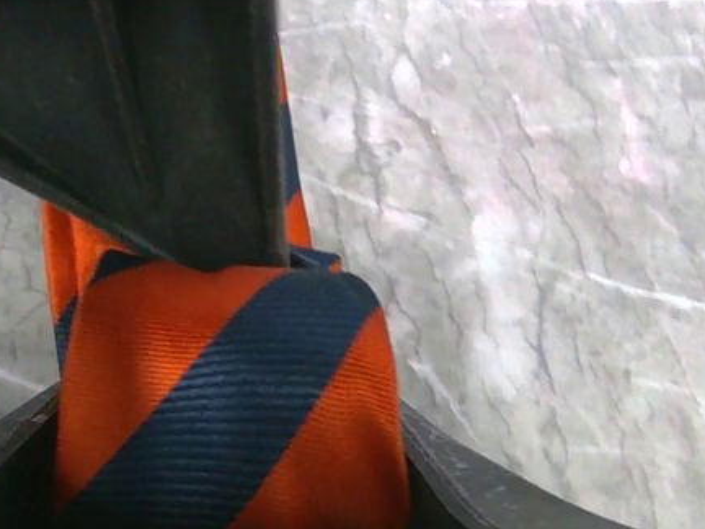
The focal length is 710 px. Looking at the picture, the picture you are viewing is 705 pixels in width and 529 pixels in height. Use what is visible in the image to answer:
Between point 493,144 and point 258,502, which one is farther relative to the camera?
point 493,144

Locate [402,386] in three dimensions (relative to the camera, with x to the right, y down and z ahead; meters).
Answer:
(0.011, 0.028, 0.161)

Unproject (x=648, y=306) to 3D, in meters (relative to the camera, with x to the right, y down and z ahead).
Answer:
(0.070, 0.010, 0.180)

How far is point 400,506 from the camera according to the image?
0.099 meters

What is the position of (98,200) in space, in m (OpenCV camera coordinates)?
(-0.042, -0.011, 0.112)

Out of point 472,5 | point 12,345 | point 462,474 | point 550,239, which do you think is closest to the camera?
point 462,474

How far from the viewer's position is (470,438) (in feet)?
0.521

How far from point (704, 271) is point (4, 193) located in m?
0.173

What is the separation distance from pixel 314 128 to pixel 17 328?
90 mm

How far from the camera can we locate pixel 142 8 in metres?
0.095

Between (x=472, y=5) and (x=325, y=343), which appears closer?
(x=325, y=343)

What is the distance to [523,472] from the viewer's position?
158 millimetres

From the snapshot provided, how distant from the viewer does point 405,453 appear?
10.4 cm

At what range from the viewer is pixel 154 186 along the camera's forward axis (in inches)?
4.36

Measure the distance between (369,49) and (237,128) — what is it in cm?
10.3

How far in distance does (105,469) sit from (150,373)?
15mm

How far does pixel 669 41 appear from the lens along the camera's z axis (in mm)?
217

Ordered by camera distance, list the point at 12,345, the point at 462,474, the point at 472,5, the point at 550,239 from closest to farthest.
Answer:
the point at 462,474 < the point at 12,345 < the point at 550,239 < the point at 472,5

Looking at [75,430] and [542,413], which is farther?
[542,413]

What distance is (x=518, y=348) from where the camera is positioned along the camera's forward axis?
0.170 m

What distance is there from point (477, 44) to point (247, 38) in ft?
0.399

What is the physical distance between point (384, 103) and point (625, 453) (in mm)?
104

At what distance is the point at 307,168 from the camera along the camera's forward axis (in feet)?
0.591
